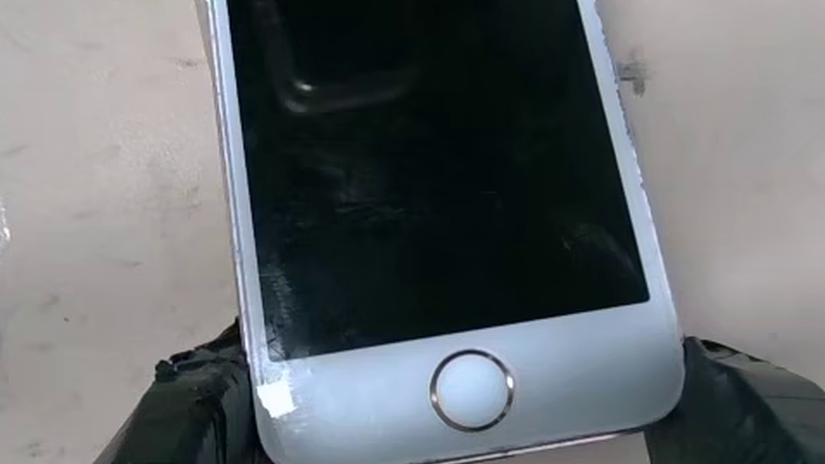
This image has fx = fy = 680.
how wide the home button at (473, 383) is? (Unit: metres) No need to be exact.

0.01 m

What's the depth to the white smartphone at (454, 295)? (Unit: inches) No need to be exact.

3 in

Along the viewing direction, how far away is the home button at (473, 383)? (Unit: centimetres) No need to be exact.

8 cm

